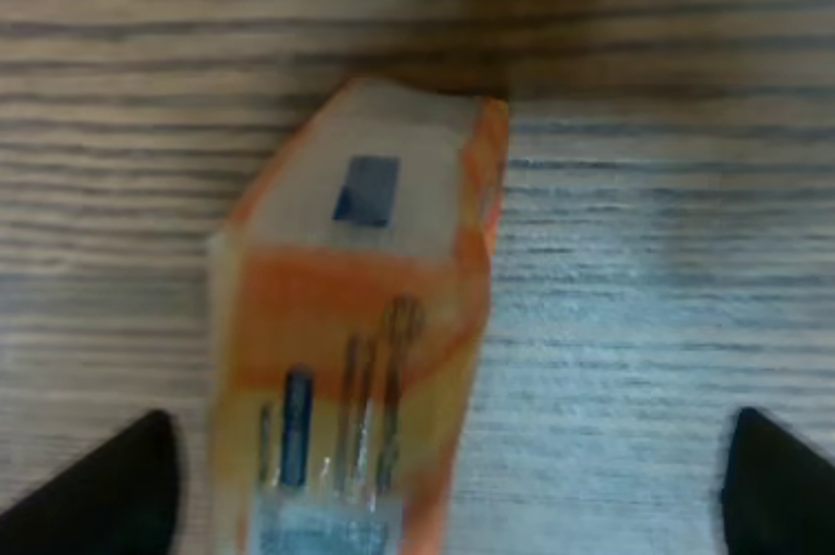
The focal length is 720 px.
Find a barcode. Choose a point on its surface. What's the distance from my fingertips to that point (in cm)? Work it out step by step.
Where the fingertips would meet: pixel (432, 450), depth ≈ 9.5 cm
Barcode: pixel (327, 547), depth ≈ 6.9 cm
Ahead = object depth − fingertip depth = 6.9 − 9.5 = -2.6 cm
Right of the fingertips ≈ -1.0 cm
Down from the fingertips ≈ 0.0 cm
Straight-line distance = √(ahead² + right² + down²) = √((-2.6)² + (-1.0)² + 0.0²) = 2.8 cm
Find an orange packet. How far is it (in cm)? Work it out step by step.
Pixel: (351, 247)
Edge pixels: (213, 326), (476, 356)
Span in pixels = √((476 − 213)² + (356 − 326)²) = 265 px
Physical span ≈ 2.4 cm
Depth = focal length × physical span ÷ span in pixels = 720 × 2.4 ÷ 265 = 6.5 cm
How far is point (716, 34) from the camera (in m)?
0.10
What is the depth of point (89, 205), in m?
0.13
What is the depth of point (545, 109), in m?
0.11
